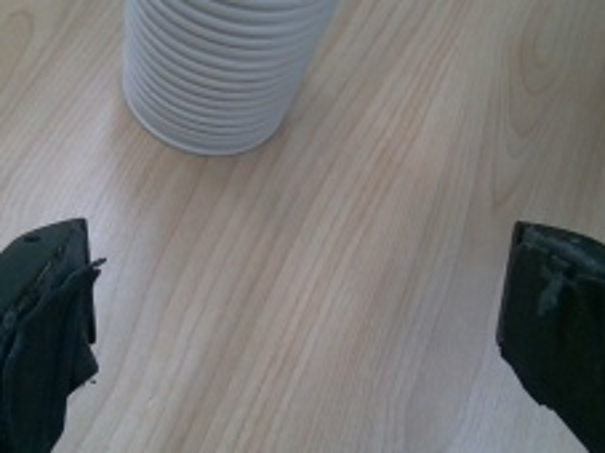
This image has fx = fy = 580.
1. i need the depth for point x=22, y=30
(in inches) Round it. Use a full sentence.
The z-distance from the camera to point x=22, y=30 is 9 inches.
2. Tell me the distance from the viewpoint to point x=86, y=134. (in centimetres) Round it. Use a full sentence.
Measured from the camera, point x=86, y=134 is 22 centimetres away.
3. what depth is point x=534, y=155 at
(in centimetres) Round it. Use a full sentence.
From the lens, point x=534, y=155 is about 29 centimetres away.
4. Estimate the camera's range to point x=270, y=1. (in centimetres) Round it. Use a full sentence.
Seen from the camera, point x=270, y=1 lies at a depth of 17 centimetres.
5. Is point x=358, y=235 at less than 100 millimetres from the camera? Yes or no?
no
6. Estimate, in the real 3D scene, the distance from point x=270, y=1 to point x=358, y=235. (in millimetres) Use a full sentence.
The distance of point x=270, y=1 from point x=358, y=235 is about 106 millimetres.
